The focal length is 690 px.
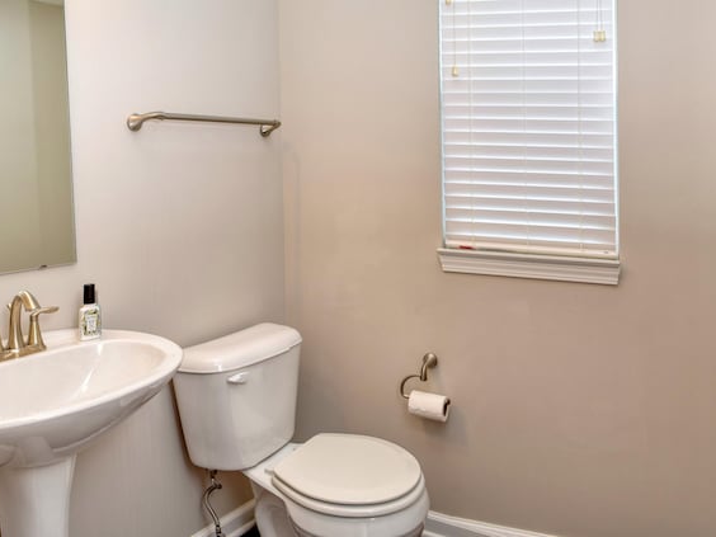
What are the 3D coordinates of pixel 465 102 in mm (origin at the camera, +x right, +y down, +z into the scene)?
(336, -521, 2149)

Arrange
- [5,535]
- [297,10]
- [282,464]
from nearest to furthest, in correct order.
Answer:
1. [5,535]
2. [282,464]
3. [297,10]

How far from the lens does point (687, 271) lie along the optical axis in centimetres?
188

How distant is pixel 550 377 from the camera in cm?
211

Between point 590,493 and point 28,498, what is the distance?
1.56 metres

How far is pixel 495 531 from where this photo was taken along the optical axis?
2246 mm

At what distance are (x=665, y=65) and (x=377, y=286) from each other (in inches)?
43.8

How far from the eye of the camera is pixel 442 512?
2347 mm

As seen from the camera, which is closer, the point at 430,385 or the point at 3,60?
the point at 3,60

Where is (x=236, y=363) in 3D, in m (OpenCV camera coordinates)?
(-0.36, 0.28, 2.03)

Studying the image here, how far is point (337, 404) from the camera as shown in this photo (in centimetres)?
252

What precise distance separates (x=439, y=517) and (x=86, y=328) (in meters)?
1.33

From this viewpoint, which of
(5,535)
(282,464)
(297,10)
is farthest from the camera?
(297,10)

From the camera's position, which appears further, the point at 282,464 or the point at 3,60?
the point at 282,464

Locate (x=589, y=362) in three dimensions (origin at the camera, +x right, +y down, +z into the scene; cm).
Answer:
(69, 28, 204)

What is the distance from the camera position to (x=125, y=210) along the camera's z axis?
198cm

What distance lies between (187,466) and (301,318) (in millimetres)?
663

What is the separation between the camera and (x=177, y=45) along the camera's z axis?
210 cm

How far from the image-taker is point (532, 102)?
2.04 m

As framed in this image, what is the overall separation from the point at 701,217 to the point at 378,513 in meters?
1.16

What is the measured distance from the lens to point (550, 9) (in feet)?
6.51

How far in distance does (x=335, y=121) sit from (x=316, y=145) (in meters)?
0.11

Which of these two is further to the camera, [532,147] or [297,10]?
[297,10]
